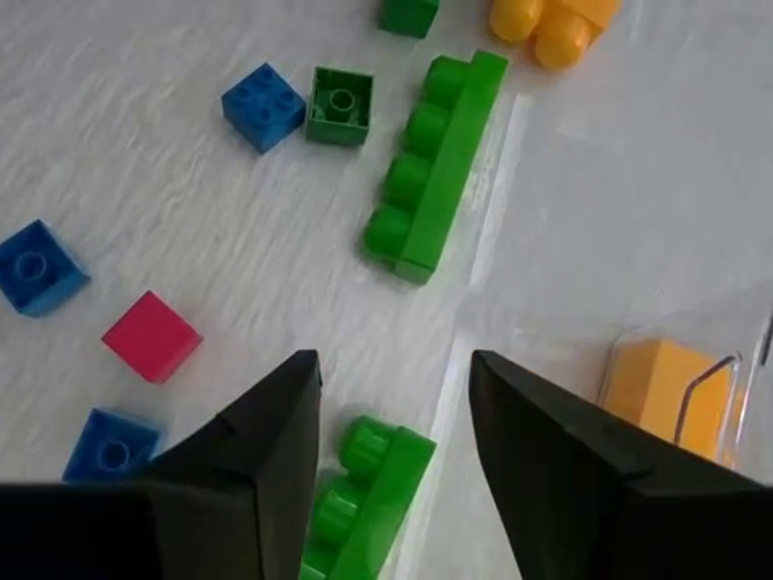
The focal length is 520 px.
Tell me how far into the scene the green block seen at <427, 176> sits, measured from the camera. Report lengths in centimeters. 27.1 cm or so.
Tell me how far into the scene the red block seen at <152, 337> sits, measured from the camera. Report lengths in centimeters. 23.0 cm or so.
How much jaw opening does the green block seen at <427, 176> require in centimeters? 3.6 cm or so.
Any idea how wide the red block seen at <152, 337> is in centimeters? About 3.3 cm, judging by the image.
